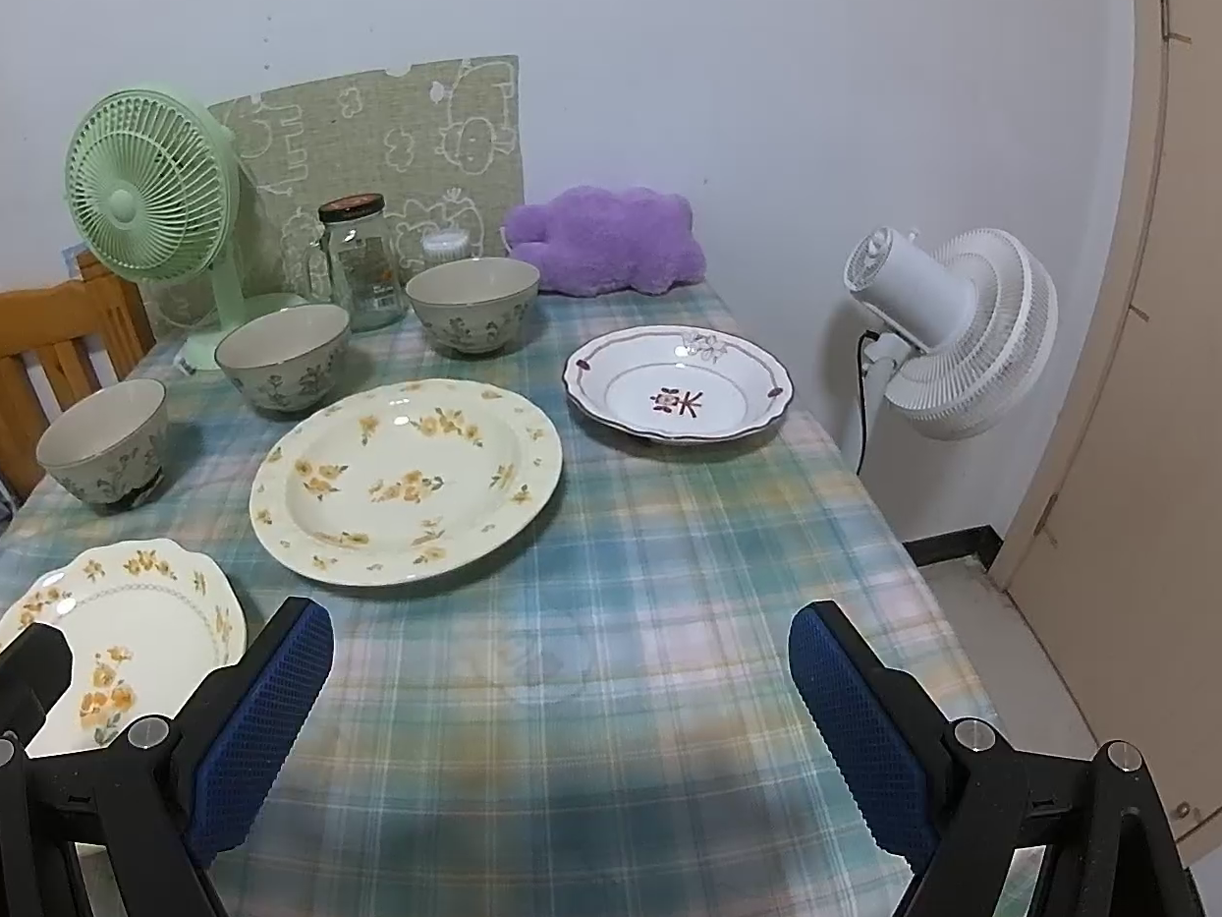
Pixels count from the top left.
1. Of the smaller bowl at [456, 313] and the purple plush toy, which lies nearer to the camera? Answer in JSON.
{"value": "smaller bowl"}
2. wondering how long the purple plush toy is
Answer in cm. Answer in JSON.
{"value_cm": 21.2}
3. Give your best guess for how wide the smaller bowl at [456, 313] is. Answer in cm. Answer in JSON.
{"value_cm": 10.1}
4. Report the depth value at the white plate at [407, 481]. Answer in cm. Answer in JSON.
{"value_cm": 40.4}
